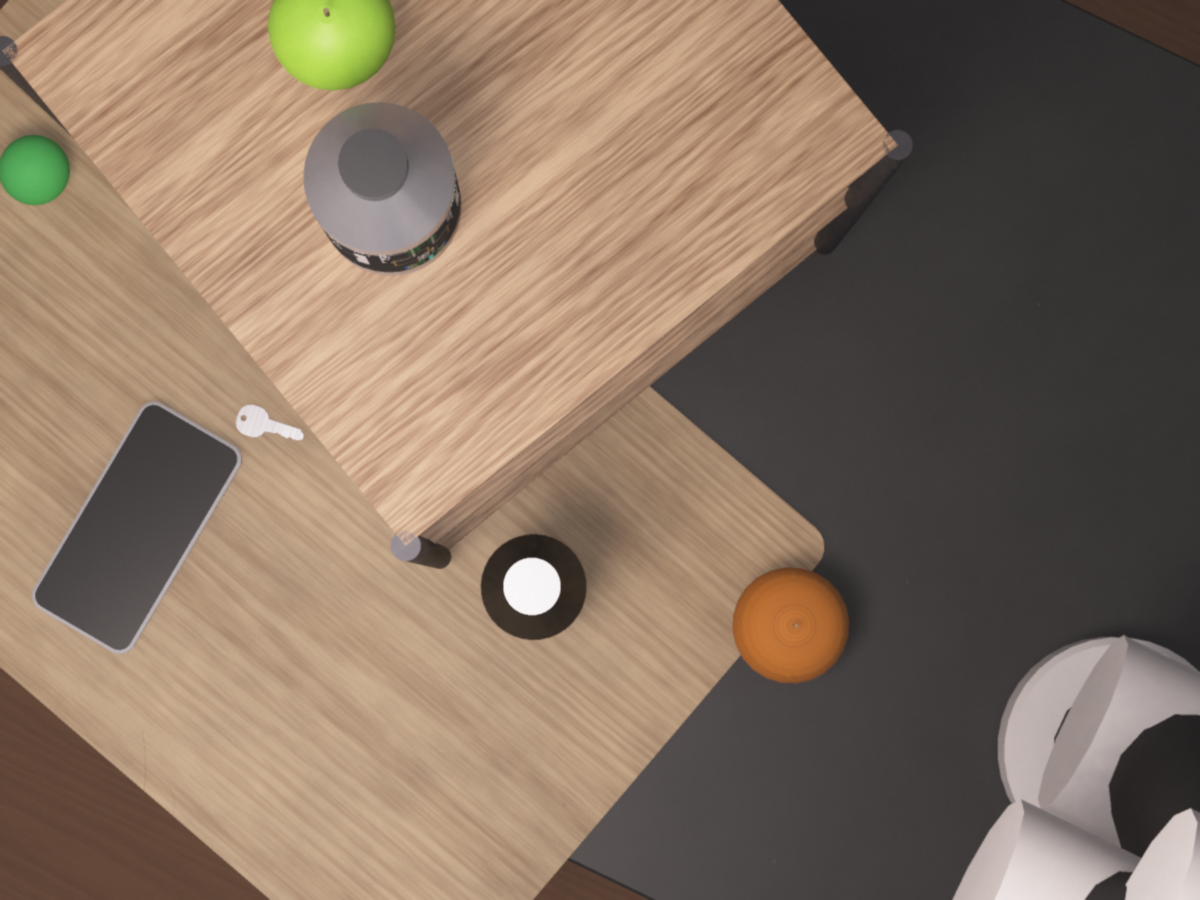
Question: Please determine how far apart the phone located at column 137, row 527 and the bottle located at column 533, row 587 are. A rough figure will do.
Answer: 1 foot.

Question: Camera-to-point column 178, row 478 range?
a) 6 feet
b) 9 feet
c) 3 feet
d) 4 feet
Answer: a) 6 feet

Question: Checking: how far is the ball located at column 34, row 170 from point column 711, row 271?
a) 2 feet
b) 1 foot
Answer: a) 2 feet

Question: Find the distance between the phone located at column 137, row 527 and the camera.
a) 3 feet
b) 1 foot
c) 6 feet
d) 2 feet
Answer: c) 6 feet

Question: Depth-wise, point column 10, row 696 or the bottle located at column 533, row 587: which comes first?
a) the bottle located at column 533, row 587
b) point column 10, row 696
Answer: a) the bottle located at column 533, row 587

